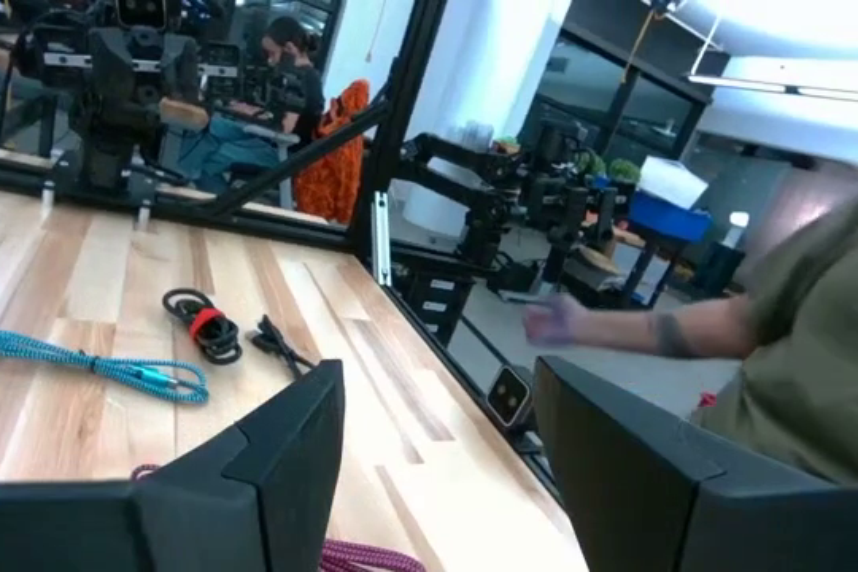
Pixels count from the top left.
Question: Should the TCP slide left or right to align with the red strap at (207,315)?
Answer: left

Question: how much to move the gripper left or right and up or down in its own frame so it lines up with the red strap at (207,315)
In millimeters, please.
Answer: left 167, down 112

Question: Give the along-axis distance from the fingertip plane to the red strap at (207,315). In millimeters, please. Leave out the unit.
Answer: 305

